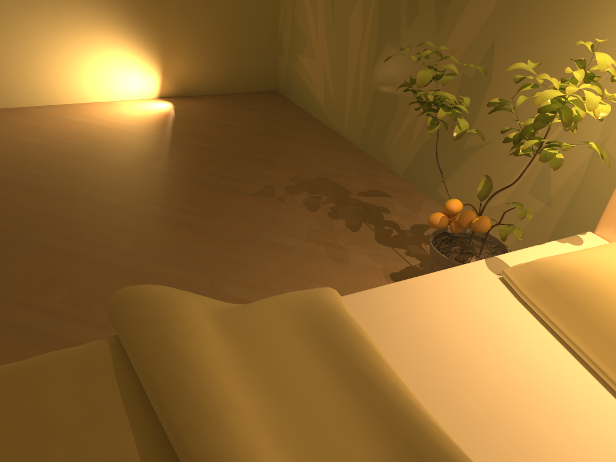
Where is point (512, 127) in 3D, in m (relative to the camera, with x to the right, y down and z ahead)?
(0.81, -0.41, 2.12)

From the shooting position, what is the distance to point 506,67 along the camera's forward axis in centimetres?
210

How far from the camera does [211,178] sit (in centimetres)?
265

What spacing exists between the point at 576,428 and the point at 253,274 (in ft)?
4.04

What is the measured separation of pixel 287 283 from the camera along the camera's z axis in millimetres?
1946

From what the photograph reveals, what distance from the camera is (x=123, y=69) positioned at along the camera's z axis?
348 cm

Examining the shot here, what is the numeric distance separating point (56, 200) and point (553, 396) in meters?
2.09

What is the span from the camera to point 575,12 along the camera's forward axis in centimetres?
181

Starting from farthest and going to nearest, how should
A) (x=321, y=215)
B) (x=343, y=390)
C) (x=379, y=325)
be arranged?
(x=321, y=215), (x=379, y=325), (x=343, y=390)

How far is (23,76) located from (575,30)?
3.00m

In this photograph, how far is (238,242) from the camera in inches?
85.2

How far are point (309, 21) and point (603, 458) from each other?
10.1 ft

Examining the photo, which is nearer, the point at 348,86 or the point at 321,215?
the point at 321,215

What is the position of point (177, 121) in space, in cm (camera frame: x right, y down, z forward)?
(-81, -68, 330)

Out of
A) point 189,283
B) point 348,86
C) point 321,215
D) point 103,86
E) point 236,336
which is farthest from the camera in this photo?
point 103,86

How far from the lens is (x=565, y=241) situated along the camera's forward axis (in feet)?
5.21

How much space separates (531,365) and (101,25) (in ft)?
10.5

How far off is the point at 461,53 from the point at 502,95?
0.29 m

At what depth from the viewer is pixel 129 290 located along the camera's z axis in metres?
1.12

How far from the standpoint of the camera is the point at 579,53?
1820mm

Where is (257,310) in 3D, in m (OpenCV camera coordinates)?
(-0.11, 0.17, 1.15)

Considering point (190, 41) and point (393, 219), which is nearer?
point (393, 219)

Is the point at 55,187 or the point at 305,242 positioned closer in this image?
the point at 305,242
